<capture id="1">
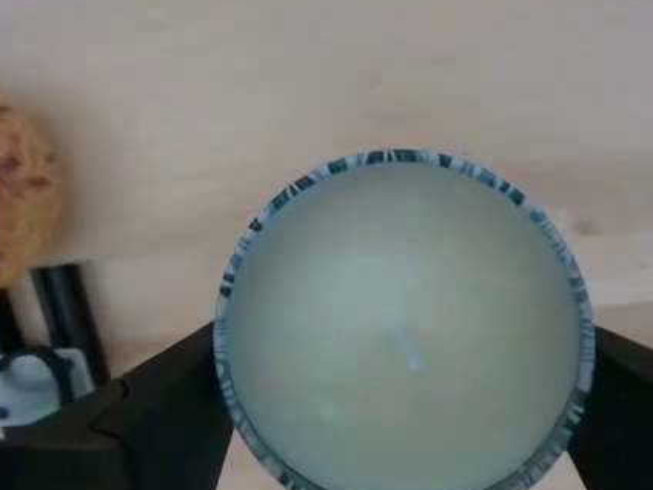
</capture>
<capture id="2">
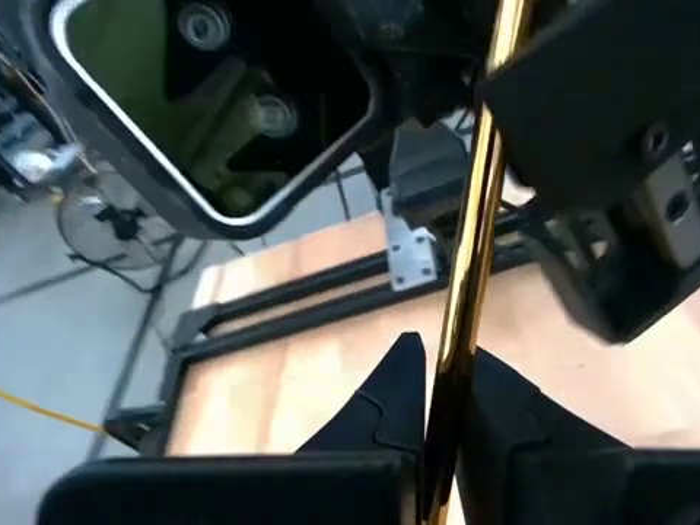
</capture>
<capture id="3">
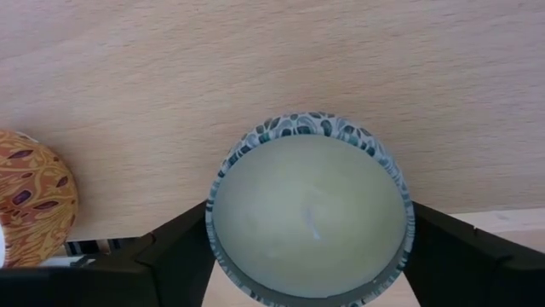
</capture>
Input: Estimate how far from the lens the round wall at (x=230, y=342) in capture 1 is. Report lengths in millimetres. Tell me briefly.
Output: In camera coordinates, the round wall at (x=230, y=342) in capture 1 has a depth of 83 mm.
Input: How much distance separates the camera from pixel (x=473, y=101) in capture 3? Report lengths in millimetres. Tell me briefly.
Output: Pixel (x=473, y=101) in capture 3 lies at roughly 86 mm from the camera.
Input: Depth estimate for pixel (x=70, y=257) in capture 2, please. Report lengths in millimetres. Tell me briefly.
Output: From the lens, pixel (x=70, y=257) in capture 2 is about 2728 mm away.
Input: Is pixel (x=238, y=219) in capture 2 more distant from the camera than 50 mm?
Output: yes
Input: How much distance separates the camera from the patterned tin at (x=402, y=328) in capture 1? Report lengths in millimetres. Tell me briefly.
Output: Looking through the camera, the patterned tin at (x=402, y=328) in capture 1 is about 83 mm away.
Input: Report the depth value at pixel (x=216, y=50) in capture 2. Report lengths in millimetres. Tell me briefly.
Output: Pixel (x=216, y=50) in capture 2 has a depth from the camera of 101 mm.
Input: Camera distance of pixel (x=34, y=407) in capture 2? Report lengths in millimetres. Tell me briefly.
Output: The camera sees pixel (x=34, y=407) in capture 2 at a depth of 1772 mm.
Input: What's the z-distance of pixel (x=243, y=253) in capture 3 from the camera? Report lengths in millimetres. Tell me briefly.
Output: The estimated depth of pixel (x=243, y=253) in capture 3 from the camera is 82 mm.
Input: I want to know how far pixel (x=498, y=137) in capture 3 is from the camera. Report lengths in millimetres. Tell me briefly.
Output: From where the picture was taken, pixel (x=498, y=137) in capture 3 is about 88 mm away.
